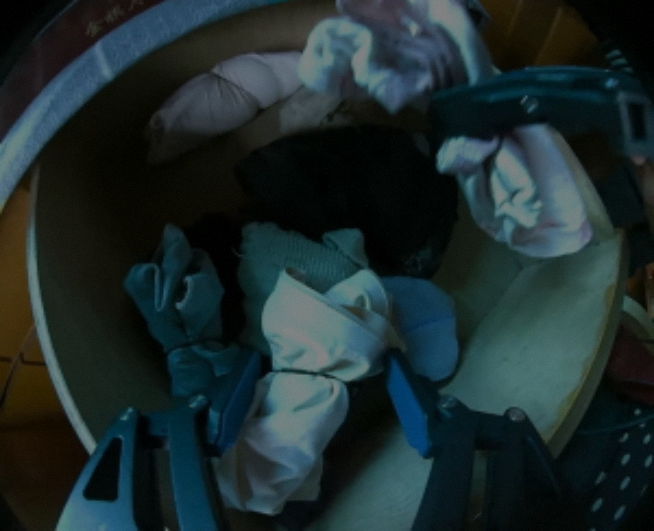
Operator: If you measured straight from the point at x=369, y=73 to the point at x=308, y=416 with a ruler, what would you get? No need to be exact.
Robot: about 16 cm
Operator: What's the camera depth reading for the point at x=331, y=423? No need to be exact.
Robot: about 10 cm
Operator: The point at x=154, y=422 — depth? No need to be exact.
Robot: about 6 cm
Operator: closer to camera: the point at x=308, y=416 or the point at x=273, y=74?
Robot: the point at x=308, y=416
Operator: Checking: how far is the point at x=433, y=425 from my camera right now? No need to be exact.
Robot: about 7 cm
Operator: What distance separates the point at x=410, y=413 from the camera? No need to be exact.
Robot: about 8 cm
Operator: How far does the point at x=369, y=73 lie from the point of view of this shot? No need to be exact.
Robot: about 9 cm
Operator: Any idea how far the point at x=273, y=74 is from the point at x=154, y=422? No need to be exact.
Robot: about 31 cm
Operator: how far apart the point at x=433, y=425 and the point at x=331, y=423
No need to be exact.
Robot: about 5 cm
